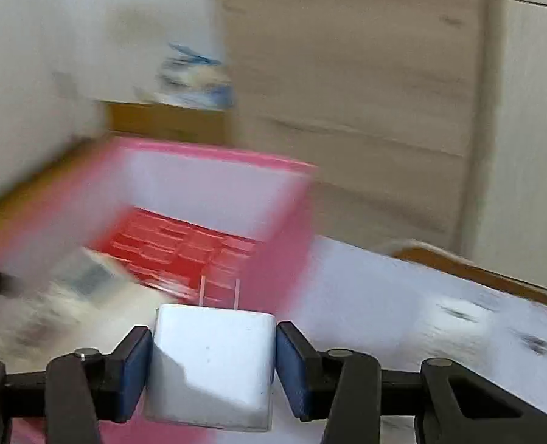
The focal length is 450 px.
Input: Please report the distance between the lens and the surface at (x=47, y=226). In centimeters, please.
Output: It's 38.1 cm away.
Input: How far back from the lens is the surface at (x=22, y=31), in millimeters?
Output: Close to 1221 mm.
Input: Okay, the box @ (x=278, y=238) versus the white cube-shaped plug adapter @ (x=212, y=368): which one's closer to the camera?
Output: That's the white cube-shaped plug adapter.
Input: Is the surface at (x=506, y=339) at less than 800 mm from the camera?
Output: yes
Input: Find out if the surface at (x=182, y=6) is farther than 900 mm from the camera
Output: yes
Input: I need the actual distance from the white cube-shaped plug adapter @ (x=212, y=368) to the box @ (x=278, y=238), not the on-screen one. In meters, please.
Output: Looks like 0.238 m.
